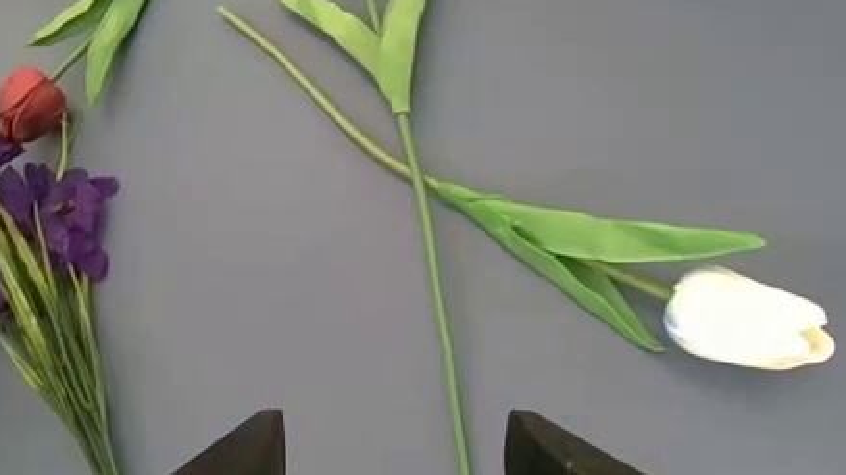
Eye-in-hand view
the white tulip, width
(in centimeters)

About 2.6 cm, judging by the image.

